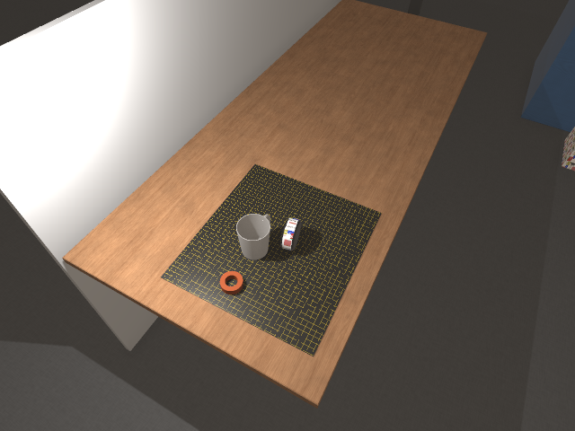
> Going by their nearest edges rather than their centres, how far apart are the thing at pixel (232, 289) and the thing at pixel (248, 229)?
56 mm
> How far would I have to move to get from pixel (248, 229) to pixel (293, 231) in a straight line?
128 mm
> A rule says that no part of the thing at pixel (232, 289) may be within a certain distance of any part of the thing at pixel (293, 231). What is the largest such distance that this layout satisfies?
128 mm
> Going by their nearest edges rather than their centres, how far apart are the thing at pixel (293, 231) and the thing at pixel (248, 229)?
30 mm
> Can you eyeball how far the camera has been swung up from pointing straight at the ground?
39°
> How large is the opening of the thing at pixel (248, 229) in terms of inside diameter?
82 mm
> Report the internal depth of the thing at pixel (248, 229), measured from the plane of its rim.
90 mm
